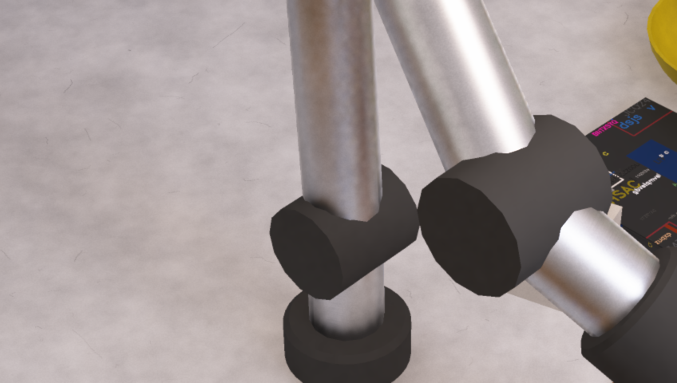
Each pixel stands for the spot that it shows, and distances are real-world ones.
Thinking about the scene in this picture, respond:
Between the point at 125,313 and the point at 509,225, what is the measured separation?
0.45m

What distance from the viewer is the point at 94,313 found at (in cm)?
114.4

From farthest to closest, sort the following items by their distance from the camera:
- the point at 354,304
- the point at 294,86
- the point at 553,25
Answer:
1. the point at 553,25
2. the point at 354,304
3. the point at 294,86

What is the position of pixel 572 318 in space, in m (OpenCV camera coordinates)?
(0.112, 0.061, 0.801)

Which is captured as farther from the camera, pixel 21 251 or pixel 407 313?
pixel 21 251

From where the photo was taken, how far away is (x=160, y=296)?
1156mm

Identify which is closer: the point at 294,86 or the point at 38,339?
the point at 294,86

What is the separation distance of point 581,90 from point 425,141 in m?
0.14

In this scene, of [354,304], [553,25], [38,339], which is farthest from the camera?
[553,25]

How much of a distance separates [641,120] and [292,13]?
434 millimetres

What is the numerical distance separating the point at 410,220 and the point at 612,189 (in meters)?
0.24

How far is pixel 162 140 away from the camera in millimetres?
1304

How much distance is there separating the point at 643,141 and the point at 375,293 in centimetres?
31.1

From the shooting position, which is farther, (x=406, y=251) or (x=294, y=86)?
(x=406, y=251)

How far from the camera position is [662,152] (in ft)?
4.10

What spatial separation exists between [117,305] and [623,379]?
461mm

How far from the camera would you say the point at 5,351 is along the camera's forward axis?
1.11 meters

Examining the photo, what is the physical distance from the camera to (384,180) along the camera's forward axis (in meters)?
1.03

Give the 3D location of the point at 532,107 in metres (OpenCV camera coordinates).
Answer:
(0.154, -0.067, 1.328)

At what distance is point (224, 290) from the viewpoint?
1160mm

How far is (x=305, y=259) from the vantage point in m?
1.02

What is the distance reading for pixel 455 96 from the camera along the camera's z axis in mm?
787

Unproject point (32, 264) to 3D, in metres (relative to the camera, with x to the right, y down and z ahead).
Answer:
(-0.217, 0.052, 1.187)
